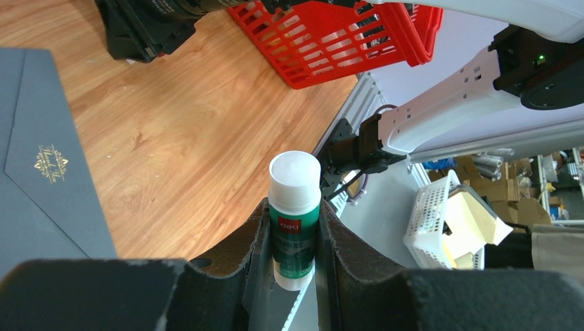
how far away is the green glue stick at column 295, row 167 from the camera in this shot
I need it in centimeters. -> The green glue stick at column 295, row 167 has a depth from the camera of 10.3 cm.
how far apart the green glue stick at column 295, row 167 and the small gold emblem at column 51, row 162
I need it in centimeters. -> The 3D distance between the green glue stick at column 295, row 167 and the small gold emblem at column 51, row 162 comes to 29.0 cm.
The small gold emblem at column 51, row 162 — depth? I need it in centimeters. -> The depth of the small gold emblem at column 51, row 162 is 27.8 cm.
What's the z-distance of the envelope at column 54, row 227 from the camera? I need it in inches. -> The envelope at column 54, row 227 has a depth from the camera of 10.7 in.
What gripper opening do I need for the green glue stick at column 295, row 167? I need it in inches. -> The real width of the green glue stick at column 295, row 167 is roughly 0.7 in.
